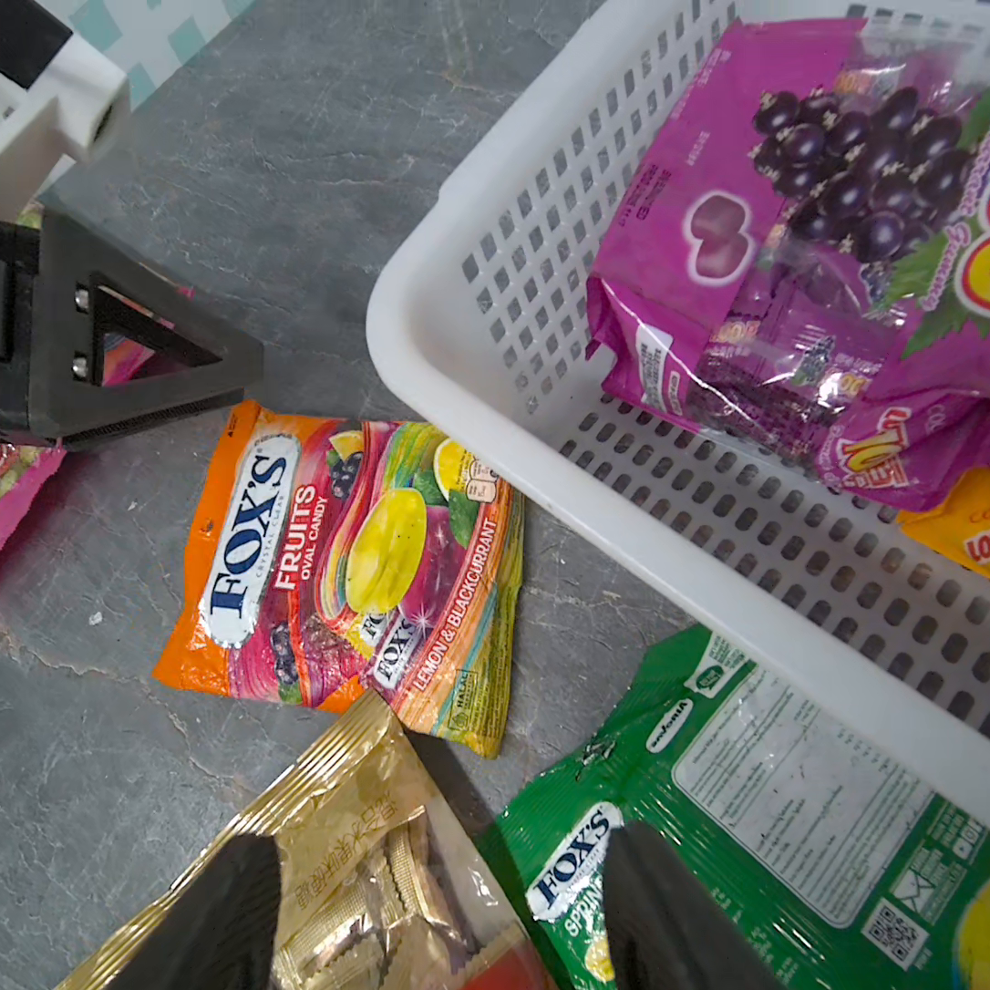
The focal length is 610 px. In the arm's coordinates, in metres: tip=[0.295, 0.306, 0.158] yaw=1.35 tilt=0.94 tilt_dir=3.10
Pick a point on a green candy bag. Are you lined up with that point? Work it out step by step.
Green candy bag: at (960, 970)
Going straight down, the gripper lands at: (537, 868)
Error right in the image ≈ 0.115 m
Error up in the image ≈ -0.022 m
Image right, in the arm's axes = (cos(yaw), sin(yaw)) = (cos(1.35), sin(1.35)) = (0.219, 0.976)
Image up, in the arm's axes = (-sin(yaw), cos(yaw)) = (-0.976, 0.219)
Move = error right × image right + error up × image up = 0.115 × (0.219, 0.976) + (-0.022) × (-0.976, 0.219) = (0.047, 0.107) m
Goal = tip + move = (0.295, 0.306) + (0.047, 0.107) = (0.342, 0.413) m
Length of the move = √(0.047² + 0.107²) = 0.117 m
Lined up (within 0.02 m)? 0.117 ≥ 0.02, so no
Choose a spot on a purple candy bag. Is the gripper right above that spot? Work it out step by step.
Purple candy bag: at (857, 244)
Going straight down, the gripper lands at: (537, 868)
Error right in the image ≈ 0.129 m
Error up in the image ≈ 0.181 m
Image right, in the arm's axes = (cos(yaw), sin(yaw)) = (cos(1.35), sin(1.35)) = (0.219, 0.976)
Image up, in the arm's axes = (-sin(yaw), cos(yaw)) = (-0.976, 0.219)
Move = error right × image right + error up × image up = 0.129 × (0.219, 0.976) + 0.181 × (-0.976, 0.219) = (-0.148, 0.166) m
Goal = tip + move = (0.295, 0.306) + (-0.148, 0.166) = (0.147, 0.472) m
Length of the move = √((-0.148)² + 0.166²) = 0.222 m
Lined up (within 0.02 m)? 0.222 ≥ 0.02, so no
